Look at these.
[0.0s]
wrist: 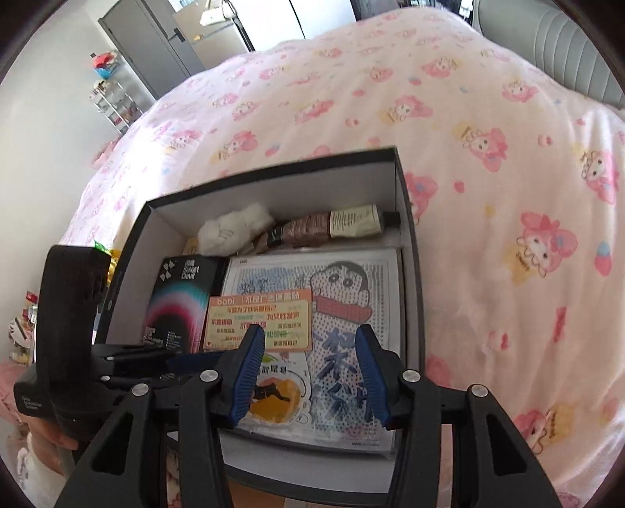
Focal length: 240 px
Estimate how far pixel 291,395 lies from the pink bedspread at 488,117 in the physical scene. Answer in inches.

My estimate is 16.9 inches.

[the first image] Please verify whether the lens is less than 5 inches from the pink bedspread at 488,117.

No.

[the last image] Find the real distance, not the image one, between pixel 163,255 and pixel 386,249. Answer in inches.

~10.8 inches

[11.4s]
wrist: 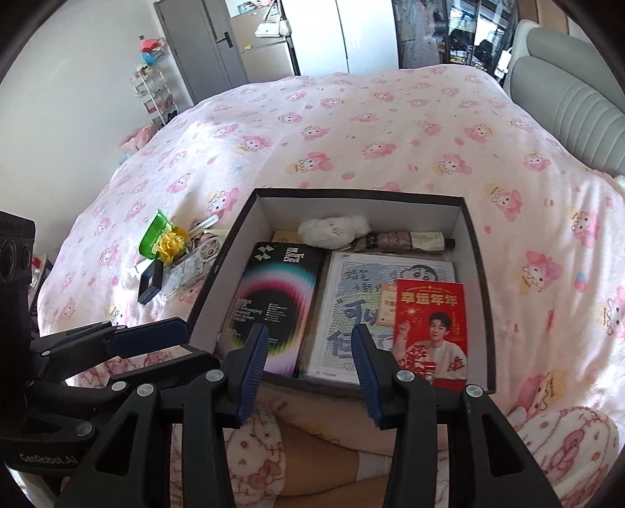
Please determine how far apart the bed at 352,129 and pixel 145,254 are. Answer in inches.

Looks like 23.1 inches.

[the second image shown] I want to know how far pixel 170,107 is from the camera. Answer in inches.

Roughly 71.1 inches.

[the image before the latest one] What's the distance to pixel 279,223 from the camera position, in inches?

About 10.0 inches from the camera.

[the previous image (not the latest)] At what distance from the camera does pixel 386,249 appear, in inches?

About 8.1 inches.

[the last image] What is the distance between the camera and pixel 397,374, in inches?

2.9 inches, roughly.

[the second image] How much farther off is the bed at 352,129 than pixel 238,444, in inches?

Estimated 15.6 inches.

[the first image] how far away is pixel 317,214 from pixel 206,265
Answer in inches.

Somewhere around 5.2 inches.

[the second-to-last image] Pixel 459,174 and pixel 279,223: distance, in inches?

Estimated: 8.8 inches.

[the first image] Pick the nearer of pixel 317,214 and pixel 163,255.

Looks like pixel 317,214.

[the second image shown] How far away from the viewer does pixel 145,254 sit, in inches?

16.2 inches, roughly.

